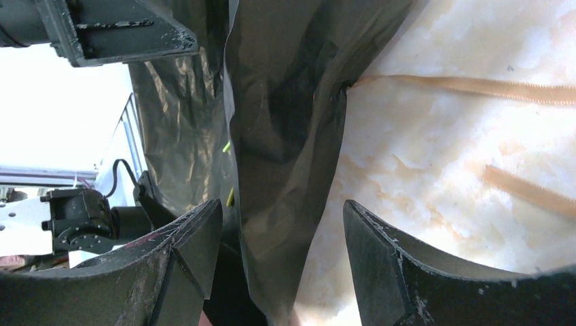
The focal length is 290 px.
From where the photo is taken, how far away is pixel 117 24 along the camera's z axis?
20.4cm

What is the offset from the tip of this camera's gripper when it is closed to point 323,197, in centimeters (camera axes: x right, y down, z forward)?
(3.5, 0.8, 11.2)

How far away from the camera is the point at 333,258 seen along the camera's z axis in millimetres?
266

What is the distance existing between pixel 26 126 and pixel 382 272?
76.7cm

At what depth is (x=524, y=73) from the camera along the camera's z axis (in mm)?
181

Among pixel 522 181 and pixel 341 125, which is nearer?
pixel 522 181

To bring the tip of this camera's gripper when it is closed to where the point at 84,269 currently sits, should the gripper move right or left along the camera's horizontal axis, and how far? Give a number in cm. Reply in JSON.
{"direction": "left", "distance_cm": 4.0}

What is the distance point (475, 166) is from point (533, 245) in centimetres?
5.6

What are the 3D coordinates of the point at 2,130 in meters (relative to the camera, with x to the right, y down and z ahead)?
(-0.570, -0.070, 0.580)

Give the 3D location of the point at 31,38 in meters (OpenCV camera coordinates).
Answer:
(-0.197, -0.097, 0.223)

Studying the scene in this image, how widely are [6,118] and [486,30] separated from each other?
77.6cm

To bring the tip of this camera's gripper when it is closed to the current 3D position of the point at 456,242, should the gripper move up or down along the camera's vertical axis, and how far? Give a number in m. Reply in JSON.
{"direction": "down", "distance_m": 0.032}

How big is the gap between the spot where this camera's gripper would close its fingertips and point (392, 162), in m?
0.12

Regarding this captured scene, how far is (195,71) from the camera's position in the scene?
0.38 m

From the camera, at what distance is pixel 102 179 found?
72.7cm

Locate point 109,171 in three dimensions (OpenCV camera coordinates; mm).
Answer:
(-426, 15, 693)

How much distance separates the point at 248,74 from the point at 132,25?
4.58 inches

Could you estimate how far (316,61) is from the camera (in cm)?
16.6

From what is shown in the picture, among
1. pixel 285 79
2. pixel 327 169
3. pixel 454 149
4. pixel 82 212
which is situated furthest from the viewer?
pixel 82 212

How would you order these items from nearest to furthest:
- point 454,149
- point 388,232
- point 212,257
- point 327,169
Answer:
point 388,232, point 212,257, point 454,149, point 327,169

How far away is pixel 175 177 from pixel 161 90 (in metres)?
0.12

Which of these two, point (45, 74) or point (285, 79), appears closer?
point (285, 79)

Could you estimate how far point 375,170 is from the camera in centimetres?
24.5

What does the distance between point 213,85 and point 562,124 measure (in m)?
0.35

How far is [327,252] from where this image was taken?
27.1cm

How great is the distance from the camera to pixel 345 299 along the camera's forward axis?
0.25 metres
